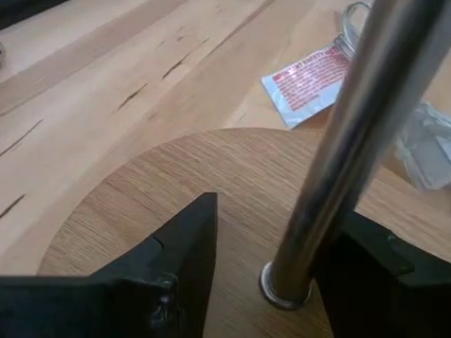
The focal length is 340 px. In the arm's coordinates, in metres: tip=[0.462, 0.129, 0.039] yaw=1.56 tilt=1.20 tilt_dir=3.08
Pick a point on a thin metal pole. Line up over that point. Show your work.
Thin metal pole: pixel (367, 116)
Spot straight below the gripper: (257, 229)
Gap right in the picture: about 0.005 m
Gap up in the picture: about -0.026 m, after correcting for the viewing angle (in raw pixels, the point is above the landing spot)
Picture right, in the arm's axes = (cos(yaw), sin(yaw)) = (cos(1.56), sin(1.56)) = (0.011, 1.000)
Picture up, in the arm's axes = (-sin(yaw), cos(yaw)) = (-1.000, 0.011)
Move = gap right * picture right + gap up * picture up = 0.005 * (0.011, 1.000) + (-0.026) * (-1.000, 0.011) = (0.026, 0.005) m
Goal = tip + move = (0.462, 0.129) + (0.026, 0.005) = (0.488, 0.134) m
Length of the move = sqrt(0.026^2 + 0.005^2) = 0.026 m
Lined up before moving (within 0.02 m)? 0.026 >= 0.02, so no
